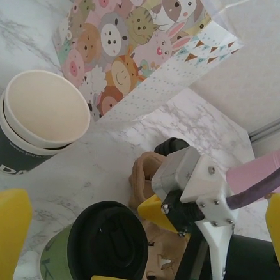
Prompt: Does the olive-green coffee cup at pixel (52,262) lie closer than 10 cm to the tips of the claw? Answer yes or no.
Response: No

